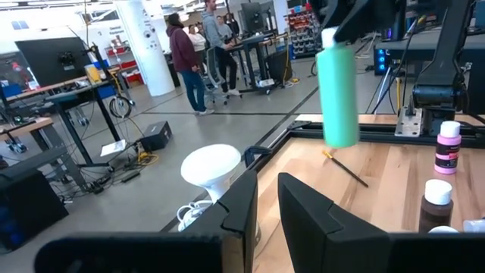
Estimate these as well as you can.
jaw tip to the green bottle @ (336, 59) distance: 25.5 cm
